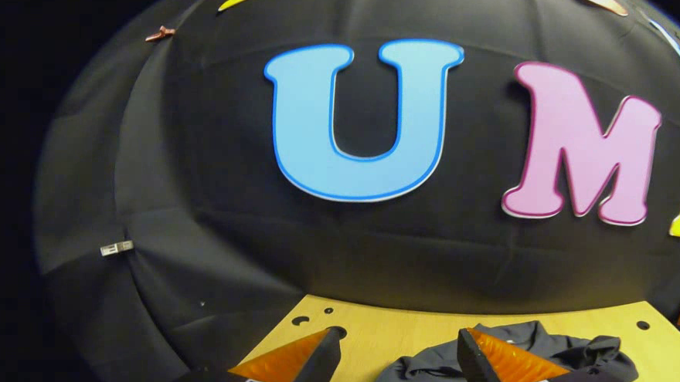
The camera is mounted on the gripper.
The black cloth wall at (x=231, y=264) and point (x=476, y=110) differ in depth, and the closer of them is point (x=476, y=110).
In this image, point (x=223, y=358) is behind point (x=530, y=113) by roughly 253 millimetres.
Point (x=478, y=133) lies at roughly 320 millimetres from the camera.
Measured from the camera, point (x=447, y=210) is 371 millimetres away.
